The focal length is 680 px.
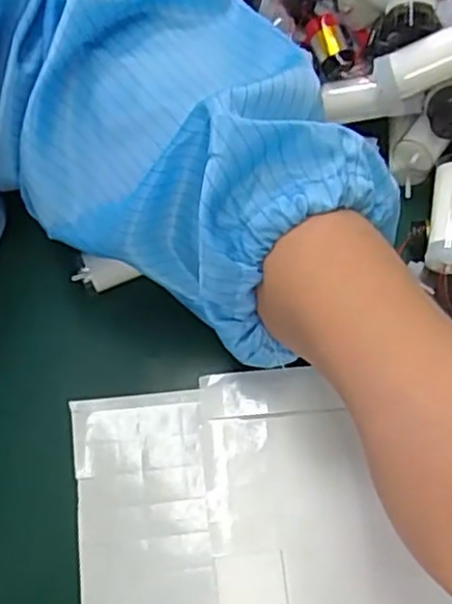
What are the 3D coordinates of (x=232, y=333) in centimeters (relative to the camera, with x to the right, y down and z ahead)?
(0.3, 1.2, 25.1)

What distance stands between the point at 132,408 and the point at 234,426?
4.8 cm

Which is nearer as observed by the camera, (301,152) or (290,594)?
(301,152)

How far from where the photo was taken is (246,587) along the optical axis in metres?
0.28

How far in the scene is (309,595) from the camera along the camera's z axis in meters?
0.28

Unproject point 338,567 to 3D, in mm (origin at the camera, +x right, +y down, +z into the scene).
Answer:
(49, 116, 284)

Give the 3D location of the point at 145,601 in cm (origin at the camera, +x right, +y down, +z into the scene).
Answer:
(-3.5, 12.9, 28.1)

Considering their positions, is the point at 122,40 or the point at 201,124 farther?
the point at 122,40

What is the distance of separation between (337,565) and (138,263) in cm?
15.5

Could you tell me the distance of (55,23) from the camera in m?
0.27

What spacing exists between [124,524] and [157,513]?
15 millimetres

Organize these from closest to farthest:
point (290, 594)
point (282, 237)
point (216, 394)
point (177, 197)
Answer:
point (282, 237)
point (177, 197)
point (290, 594)
point (216, 394)

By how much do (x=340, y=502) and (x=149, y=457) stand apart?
8.9 centimetres

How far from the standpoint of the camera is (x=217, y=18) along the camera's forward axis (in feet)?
0.96

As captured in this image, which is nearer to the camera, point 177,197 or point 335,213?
point 335,213

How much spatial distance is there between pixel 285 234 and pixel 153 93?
8.0 cm

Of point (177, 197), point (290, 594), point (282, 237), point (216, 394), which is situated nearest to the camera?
point (282, 237)

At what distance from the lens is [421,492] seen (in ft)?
0.61

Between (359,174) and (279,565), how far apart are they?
0.548ft

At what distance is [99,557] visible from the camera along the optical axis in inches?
11.47

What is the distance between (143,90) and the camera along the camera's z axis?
0.870 feet

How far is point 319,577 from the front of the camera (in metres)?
0.28

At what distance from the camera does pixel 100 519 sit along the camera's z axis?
0.978 feet
